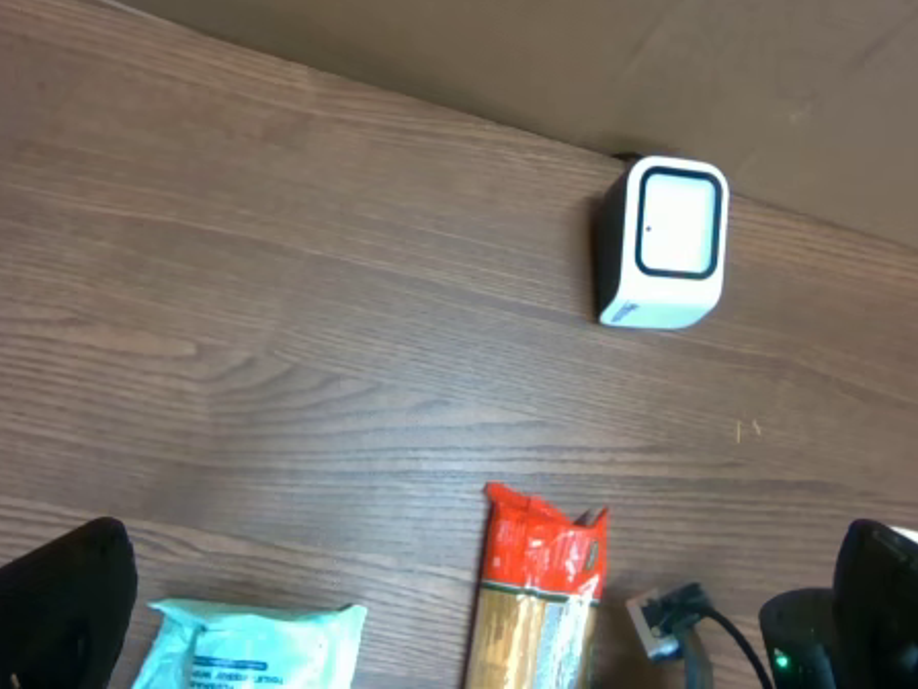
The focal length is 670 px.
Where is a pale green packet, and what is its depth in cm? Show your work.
Location: (228, 646)
Endpoints: (154, 643), (359, 643)
Size in pixels = 359 - 154 = 205 px
Real size ~ 12.5 cm
Distance from the camera = focal length * real size / size in pixels = 670 * 12.5 / 205 = 40.9 cm
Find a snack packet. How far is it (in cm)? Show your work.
Location: (546, 552)
Endpoints: (480, 585), (596, 597)
Size in pixels = sqrt((596 - 480)**2 + (597 - 585)**2) = 117 px
Real size ~ 8.7 cm
Distance from the camera = focal length * real size / size in pixels = 670 * 8.7 / 117 = 49.8 cm
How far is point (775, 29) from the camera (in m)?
0.464
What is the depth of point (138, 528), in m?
0.432
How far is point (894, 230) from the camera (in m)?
0.667
